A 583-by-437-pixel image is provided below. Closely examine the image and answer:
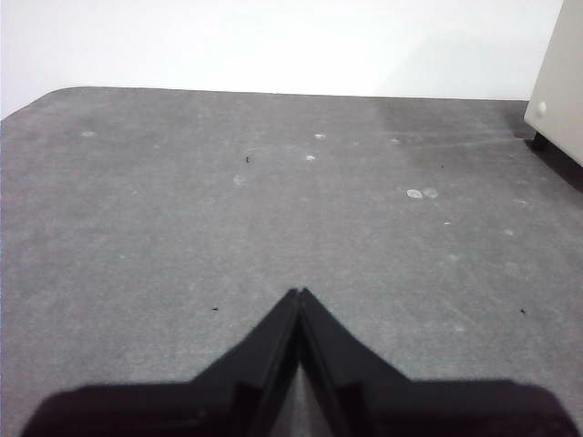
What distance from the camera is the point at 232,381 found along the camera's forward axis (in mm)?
79

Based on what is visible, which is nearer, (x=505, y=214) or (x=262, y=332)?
(x=262, y=332)

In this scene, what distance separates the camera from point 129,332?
26.5 centimetres

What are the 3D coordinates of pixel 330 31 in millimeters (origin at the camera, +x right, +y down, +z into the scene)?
(50, -296, 654)

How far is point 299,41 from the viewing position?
26.01 inches

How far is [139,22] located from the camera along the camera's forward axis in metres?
0.639

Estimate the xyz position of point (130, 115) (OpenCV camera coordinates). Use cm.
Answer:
(-23.6, -14.7, 58.5)

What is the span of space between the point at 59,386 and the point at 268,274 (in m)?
0.148

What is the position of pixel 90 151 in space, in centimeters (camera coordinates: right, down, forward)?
(-24.0, -7.8, 48.1)

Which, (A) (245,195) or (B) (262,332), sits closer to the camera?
(B) (262,332)

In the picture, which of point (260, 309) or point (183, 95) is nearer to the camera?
point (260, 309)

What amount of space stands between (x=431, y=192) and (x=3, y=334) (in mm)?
384

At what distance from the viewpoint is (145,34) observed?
0.649 metres

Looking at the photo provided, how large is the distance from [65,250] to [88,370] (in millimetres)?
127

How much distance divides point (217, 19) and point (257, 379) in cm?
66.6

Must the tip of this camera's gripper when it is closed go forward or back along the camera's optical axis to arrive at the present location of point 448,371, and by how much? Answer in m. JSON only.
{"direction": "forward", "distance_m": 0.128}

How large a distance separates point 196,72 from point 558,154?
547mm

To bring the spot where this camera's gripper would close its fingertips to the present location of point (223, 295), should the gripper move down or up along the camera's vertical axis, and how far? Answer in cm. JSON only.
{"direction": "down", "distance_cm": 2.5}

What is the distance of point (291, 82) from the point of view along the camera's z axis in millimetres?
696

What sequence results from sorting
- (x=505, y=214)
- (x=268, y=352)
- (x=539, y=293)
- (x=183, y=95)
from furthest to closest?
(x=183, y=95)
(x=505, y=214)
(x=539, y=293)
(x=268, y=352)

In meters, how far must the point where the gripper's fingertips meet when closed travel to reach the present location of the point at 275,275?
0.194

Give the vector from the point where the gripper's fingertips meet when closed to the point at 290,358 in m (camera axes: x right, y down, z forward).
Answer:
(-0.003, 0.005, -0.020)

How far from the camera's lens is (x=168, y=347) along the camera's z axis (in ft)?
0.842

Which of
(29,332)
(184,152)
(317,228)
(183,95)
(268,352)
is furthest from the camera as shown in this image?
(183,95)

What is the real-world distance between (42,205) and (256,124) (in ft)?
0.952

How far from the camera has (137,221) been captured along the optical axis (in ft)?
1.206

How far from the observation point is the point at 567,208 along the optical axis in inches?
16.55
